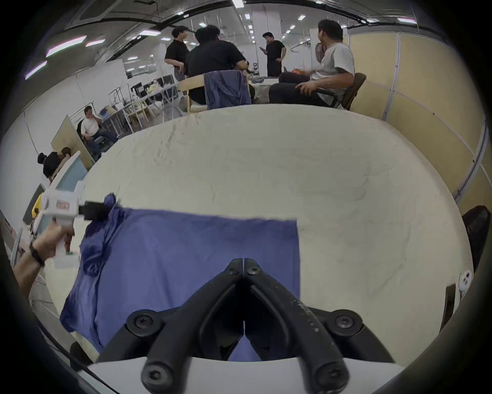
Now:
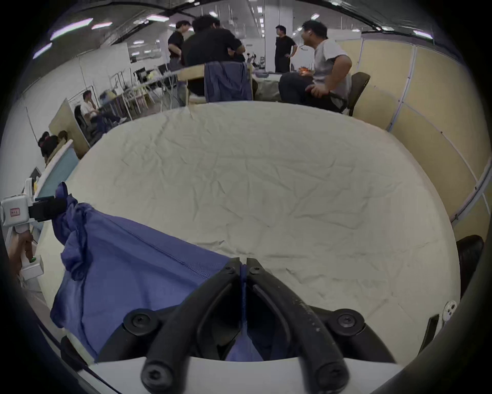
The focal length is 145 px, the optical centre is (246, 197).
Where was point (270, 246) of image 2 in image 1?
[285, 221]
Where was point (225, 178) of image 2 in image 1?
[237, 169]
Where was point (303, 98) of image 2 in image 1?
[300, 98]
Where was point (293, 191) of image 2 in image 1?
[299, 175]
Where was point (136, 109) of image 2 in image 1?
[137, 123]
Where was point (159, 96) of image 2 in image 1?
[160, 108]
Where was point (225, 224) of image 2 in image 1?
[242, 206]
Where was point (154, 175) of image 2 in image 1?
[169, 174]
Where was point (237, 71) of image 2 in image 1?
[234, 78]
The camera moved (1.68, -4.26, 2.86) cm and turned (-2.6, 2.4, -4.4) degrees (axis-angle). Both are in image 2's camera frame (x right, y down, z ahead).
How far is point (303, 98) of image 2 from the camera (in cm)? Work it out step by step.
Same point in image 1: (300, 98)
Lens distortion: too large to triangulate
Depth: about 84.5 cm
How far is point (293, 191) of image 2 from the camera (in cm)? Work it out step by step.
Same point in image 1: (299, 175)
Lens distortion: small
Corrected for the turn = (299, 175) rotated by (2.6, -2.4, 4.4) degrees = (294, 172)
Shift in y = 172 - 191 = -19 px
Pixels from centre = 172 - 197 = -25 px
Depth = (focal length * move down - pixels from centre * move ahead) / shift = (145 * (-4.26) - (-25) * 2.86) / (-19) = (-617.7 - (-71.5)) / (-19) = -546.2 / (-19) = 28.7 cm
